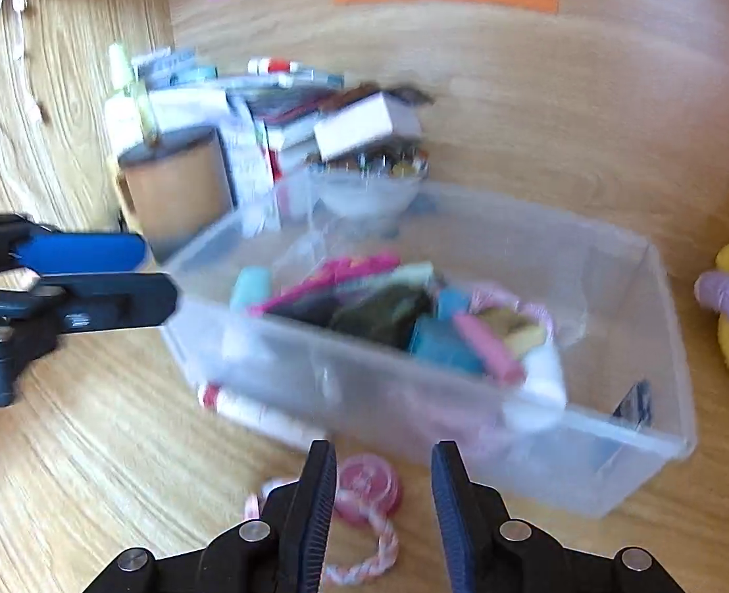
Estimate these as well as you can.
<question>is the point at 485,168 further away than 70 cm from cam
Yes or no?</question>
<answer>No</answer>
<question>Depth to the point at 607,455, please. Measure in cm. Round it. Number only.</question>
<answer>13</answer>
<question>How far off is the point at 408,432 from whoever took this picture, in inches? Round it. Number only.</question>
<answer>7</answer>
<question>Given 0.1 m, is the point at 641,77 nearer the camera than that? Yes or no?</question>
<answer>No</answer>
